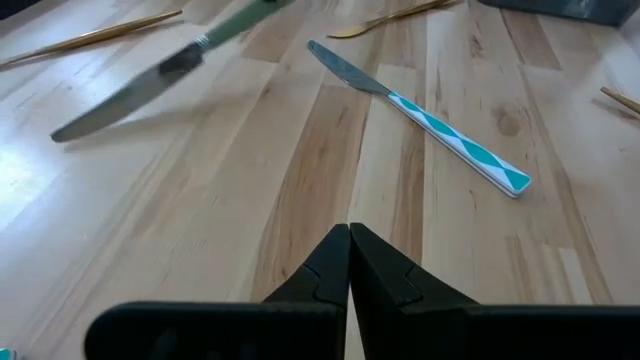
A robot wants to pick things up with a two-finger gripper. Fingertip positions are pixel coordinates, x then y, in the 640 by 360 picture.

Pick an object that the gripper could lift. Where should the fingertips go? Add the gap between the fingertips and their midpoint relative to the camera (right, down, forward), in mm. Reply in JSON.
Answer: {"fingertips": [[447, 163], [484, 142]], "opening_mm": 40, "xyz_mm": [102, -21, 228]}

